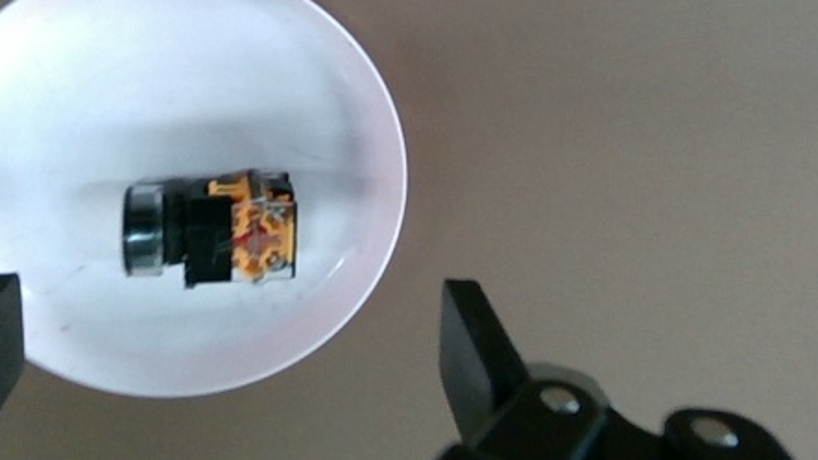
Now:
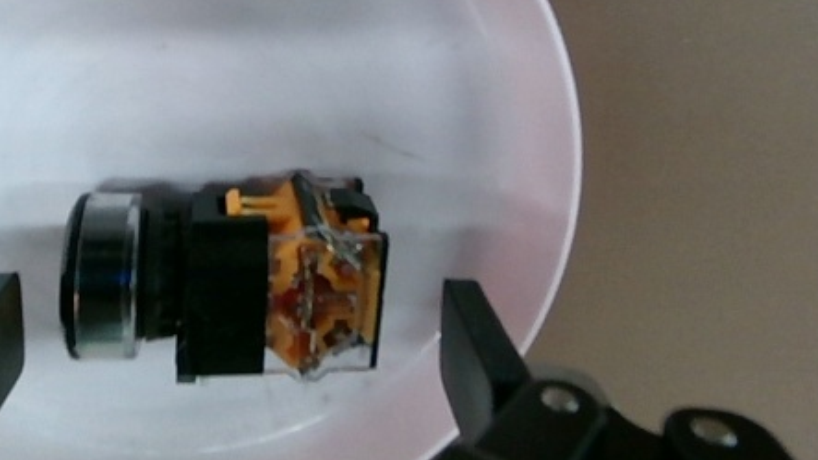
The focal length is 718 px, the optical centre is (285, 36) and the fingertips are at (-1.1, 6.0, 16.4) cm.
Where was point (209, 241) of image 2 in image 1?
[200, 210]
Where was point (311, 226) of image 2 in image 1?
[255, 199]
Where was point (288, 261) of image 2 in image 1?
[243, 218]
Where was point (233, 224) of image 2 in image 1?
[212, 200]
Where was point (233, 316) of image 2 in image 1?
[214, 252]
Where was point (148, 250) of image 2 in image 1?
[167, 215]
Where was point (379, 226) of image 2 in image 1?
[294, 198]
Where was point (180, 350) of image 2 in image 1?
[186, 271]
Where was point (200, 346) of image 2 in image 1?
[197, 269]
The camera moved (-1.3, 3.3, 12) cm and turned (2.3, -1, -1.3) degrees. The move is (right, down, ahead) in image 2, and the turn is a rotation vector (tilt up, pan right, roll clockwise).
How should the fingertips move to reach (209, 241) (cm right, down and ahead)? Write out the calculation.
Same point in image 1: (200, 210)
Lens distortion: small
With the camera's turn undone = (200, 210) rotated by (-2.3, 1, 1.3) degrees = (208, 239)
Disparity in y = 239 − 241 = -2 px, too small to triangulate
Depth by eye ≈ 14.4 cm
Right of the camera = (x − centre x) × depth / focal length = (209 − 285) × 14.4 / 718 = -1.5 cm
Down from the camera = (y − centre y) × depth / focal length = (241 − 36) × 14.4 / 718 = 4.1 cm
From the fingertips = (right, down, depth) − fingertips = (-1.5, 4.1, 14.4) − (-1.1, 6.0, 16.4) = (-0.4, -1.9, -2.0) cm
Between the fingers? no
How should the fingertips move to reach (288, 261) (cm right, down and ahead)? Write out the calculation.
Same point in image 1: (243, 218)
Lens distortion: small
With the camera's turn undone = (243, 218) rotated by (-2.3, 1, 1.3) degrees = (251, 248)
Disparity in x = 251 − 288 = -37 px
Pixels from centre = 251 − 285 = -34 px
Depth = (focal length × move right − pixels from centre × move ahead) / disparity = (718 × (-1.3) − (-34) × 12) / (-37) = (-933.4 − (-408)) / (-37) = -525.4 / (-37) = 14.2 cm
Right of the camera = (x − centre x) × depth / focal length = (288 − 285) × 14.2 / 718 = 0.1 cm
Down from the camera = (y − centre y) × depth / focal length = (261 − 36) × 14.2 / 718 = 4.4 cm
From the fingertips = (right, down, depth) − fingertips = (0.1, 4.4, 14.2) − (-1.1, 6.0, 16.4) = (1.2, -1.6, -2.2) cm
Between the fingers? maybe
